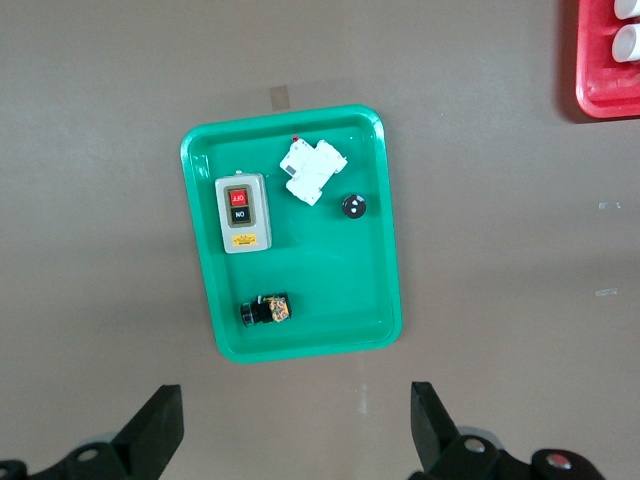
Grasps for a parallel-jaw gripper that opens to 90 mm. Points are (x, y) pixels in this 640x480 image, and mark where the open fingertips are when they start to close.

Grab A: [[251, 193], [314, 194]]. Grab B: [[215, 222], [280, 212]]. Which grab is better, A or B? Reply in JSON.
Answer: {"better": "B", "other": "finger_hits_object"}

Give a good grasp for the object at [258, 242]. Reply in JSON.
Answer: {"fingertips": [[215, 202], [280, 220]]}

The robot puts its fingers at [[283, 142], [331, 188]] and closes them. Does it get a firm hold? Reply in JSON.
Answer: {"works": true}

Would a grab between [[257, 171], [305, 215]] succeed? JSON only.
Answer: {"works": false, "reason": "slips"}

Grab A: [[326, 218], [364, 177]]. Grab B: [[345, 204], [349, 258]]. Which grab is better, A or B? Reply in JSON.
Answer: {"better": "A", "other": "finger_hits_object"}

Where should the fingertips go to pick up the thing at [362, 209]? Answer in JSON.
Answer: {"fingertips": [[336, 215], [368, 193]]}

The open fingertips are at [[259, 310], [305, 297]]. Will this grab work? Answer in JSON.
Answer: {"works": false, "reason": "finger_hits_object"}

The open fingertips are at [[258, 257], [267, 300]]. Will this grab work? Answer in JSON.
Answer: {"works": false, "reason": "finger_hits_object"}

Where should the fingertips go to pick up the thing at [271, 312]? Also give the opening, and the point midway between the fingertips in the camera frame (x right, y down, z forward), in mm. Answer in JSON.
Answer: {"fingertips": [[263, 287], [270, 323]], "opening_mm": 56, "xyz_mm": [-81, 89, 560]}

